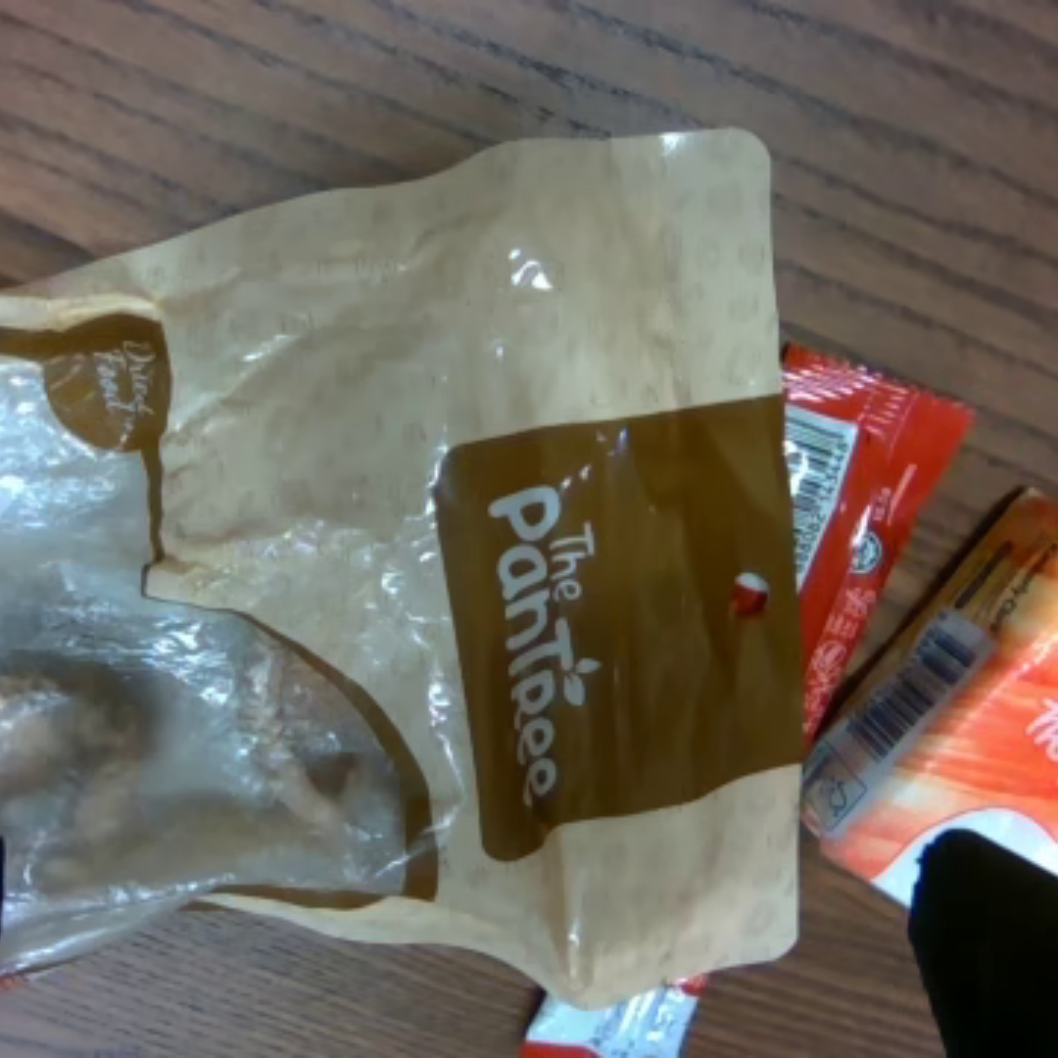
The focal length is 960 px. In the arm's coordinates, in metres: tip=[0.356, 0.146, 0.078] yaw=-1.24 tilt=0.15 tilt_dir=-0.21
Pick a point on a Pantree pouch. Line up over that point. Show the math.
Pantree pouch: at (409, 589)
Where the gripper would land: (434, 639)
Offset right in the picture: about -0.004 m
Offset up in the picture: about 0.008 m
Picture right, in the arm's axes = (cos(yaw), sin(yaw)) = (cos(-1.24), sin(-1.24)) = (0.325, -0.946)
Picture up, in the arm's axes = (-sin(yaw), cos(yaw)) = (0.946, 0.325)
Move = offset right * picture right + offset up * picture up = -0.004 * (0.325, -0.946) + 0.008 * (0.946, 0.325) = (0.006, 0.006) m
Target = tip + move = (0.356, 0.146) + (0.006, 0.006) = (0.362, 0.152) m
Distance to move = sqrt(0.006^2 + 0.006^2) = 0.008 m
Lined up to begin with (within 0.02 m)? 0.008 < 0.02, so yes
